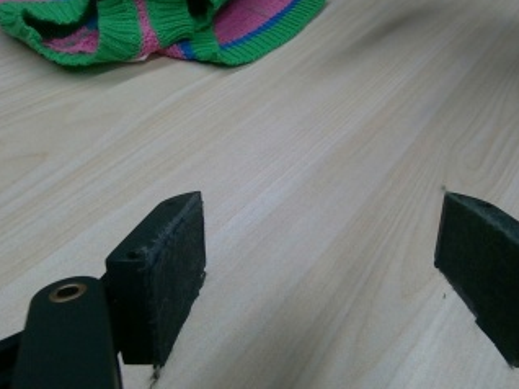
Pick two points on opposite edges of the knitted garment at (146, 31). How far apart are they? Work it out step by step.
Real span ≈ 18.1 cm
Endpoints: (4, 31), (299, 31)
Span in pixels = 299 - 4 = 295 px
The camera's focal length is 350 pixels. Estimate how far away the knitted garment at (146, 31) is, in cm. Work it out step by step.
Distance = focal length · real span / span in pixels = 350 · 18.1 / 295 = 21.5 cm
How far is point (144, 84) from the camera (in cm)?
20.5
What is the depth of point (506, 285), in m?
0.072
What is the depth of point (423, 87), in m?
0.243
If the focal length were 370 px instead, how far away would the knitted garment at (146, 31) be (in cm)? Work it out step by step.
Distance = focal length · real span / span in pixels = 370 · 18.1 / 295 = 22.7 cm
